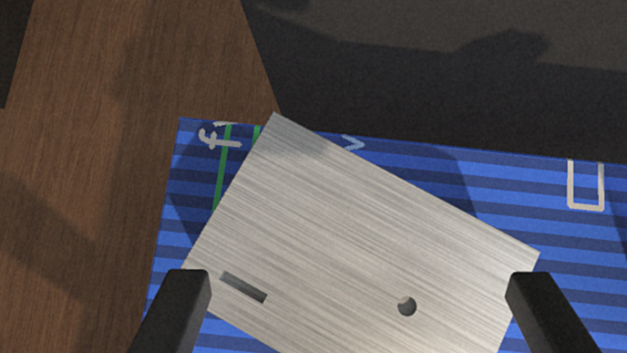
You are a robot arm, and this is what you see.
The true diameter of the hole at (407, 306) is 0.01 m.
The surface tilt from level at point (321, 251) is 0 degrees.
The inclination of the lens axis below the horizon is 80 degrees.
